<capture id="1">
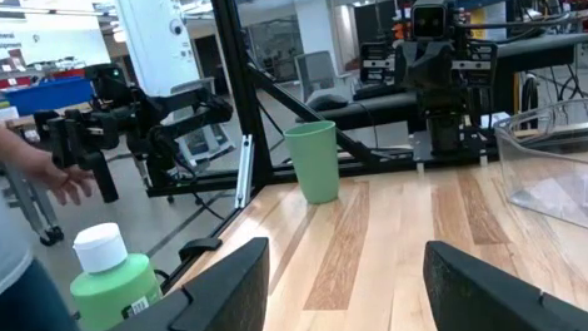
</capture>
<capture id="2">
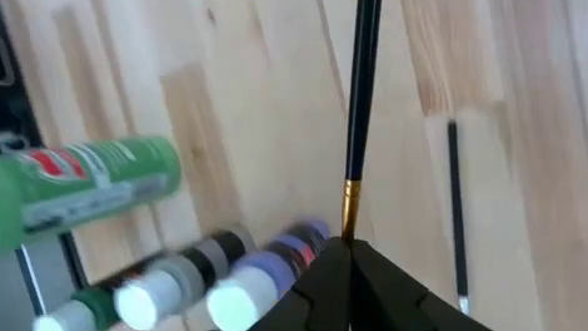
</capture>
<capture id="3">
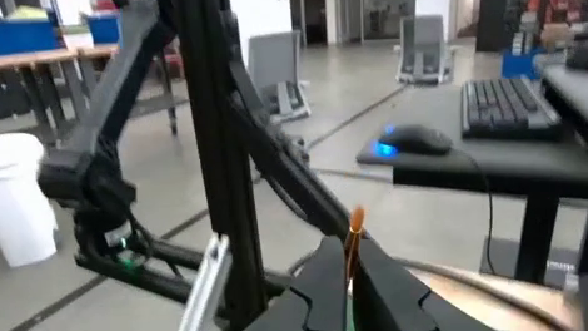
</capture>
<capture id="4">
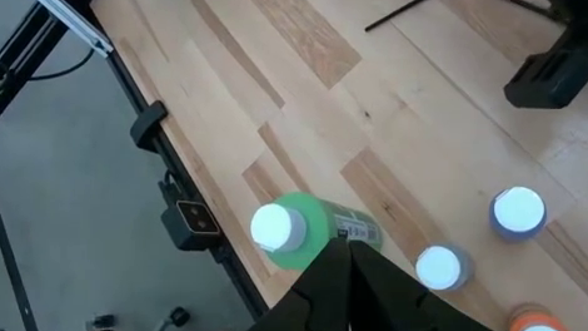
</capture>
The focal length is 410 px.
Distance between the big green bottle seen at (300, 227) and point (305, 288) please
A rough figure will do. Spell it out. One hundred sixty-seven millimetres.
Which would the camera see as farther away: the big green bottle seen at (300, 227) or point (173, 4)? Point (173, 4).
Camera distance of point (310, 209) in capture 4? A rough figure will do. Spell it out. Two hundred fifty-six millimetres.
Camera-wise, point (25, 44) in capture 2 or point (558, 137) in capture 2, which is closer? Point (558, 137) in capture 2.
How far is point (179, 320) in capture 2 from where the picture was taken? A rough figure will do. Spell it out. Three hundred thirty-six millimetres.
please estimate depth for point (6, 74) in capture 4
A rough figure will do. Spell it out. Six hundred eighty-two millimetres.
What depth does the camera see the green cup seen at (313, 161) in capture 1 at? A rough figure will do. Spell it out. Six hundred fifty millimetres.
